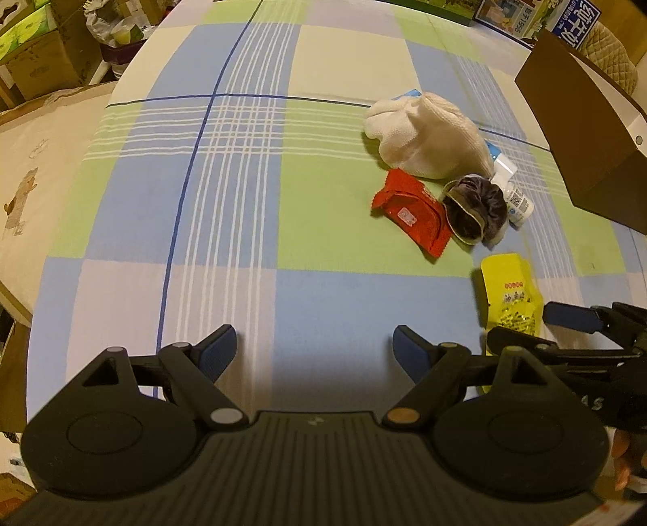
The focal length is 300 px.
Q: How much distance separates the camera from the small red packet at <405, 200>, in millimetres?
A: Somewhere near 199mm.
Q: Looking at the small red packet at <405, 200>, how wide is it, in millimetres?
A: 32mm wide.
